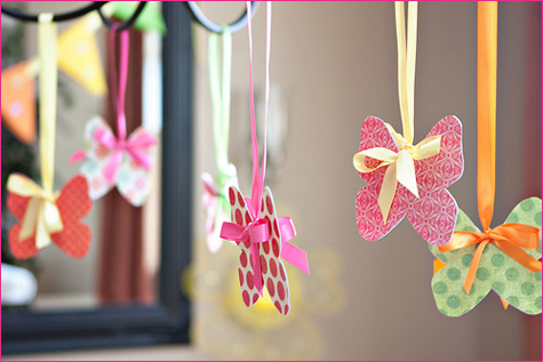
depth of the yellow ribbon @ x=23, y=185 relative to the paper cutout @ x=428, y=183, how much more
A rough figure will do.
21 centimetres
At what distance from the camera does the spot at x=463, y=298 appear? A rough figure will do.
56 centimetres
I want to know how far the pink bow @ x=263, y=235 is from the spot at x=490, y=7. A rough figure will do.
19 centimetres
Depth of the pink bow @ x=263, y=235 from the viewer? A rough figure will do.
58 centimetres
How far into the scene is the spot at x=248, y=217, counting from the camera? A rough figure will do.
61 centimetres
